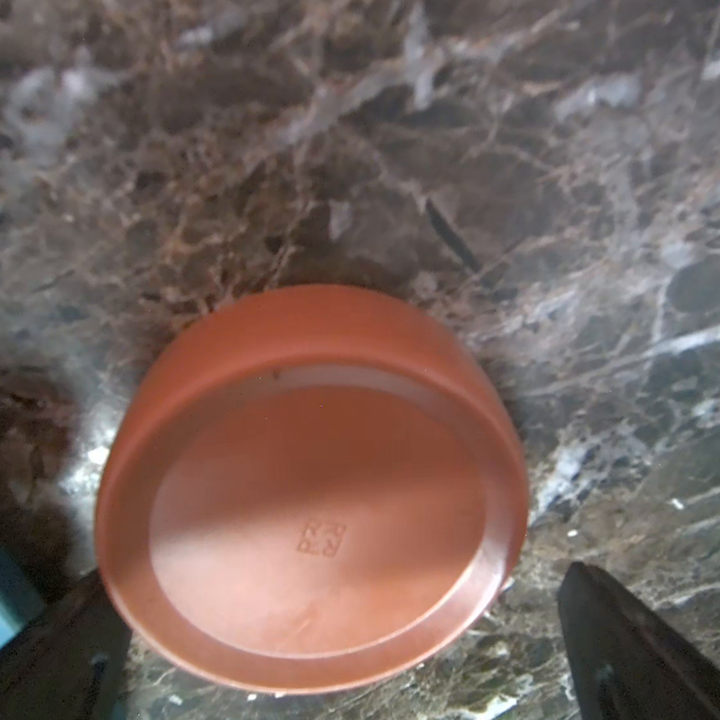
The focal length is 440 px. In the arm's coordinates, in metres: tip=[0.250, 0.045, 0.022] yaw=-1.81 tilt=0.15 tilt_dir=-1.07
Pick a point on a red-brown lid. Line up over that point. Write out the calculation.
Red-brown lid: pixel (313, 513)
Spot straight below the gripper: (346, 590)
Offset right in the picture: about -0.007 m
Offset up in the picture: about 0.027 m
Picture right, in the arm's axes = (cos(yaw), sin(yaw)) = (cos(-1.81), sin(-1.81)) = (-0.237, -0.972)
Picture up, in the arm's axes = (-sin(yaw), cos(yaw)) = (0.972, -0.237)
Move = offset right * picture right + offset up * picture up = -0.007 * (-0.237, -0.972) + 0.027 * (0.972, -0.237) = (0.028, 0.000) m
Target = tip + move = (0.250, 0.045) + (0.028, 0.000) = (0.278, 0.045) m
Length of the move = sqrt(0.028^2 + 0.000^2) = 0.028 m
Lined up already (within 0.02 m)? 0.028 >= 0.02, so no
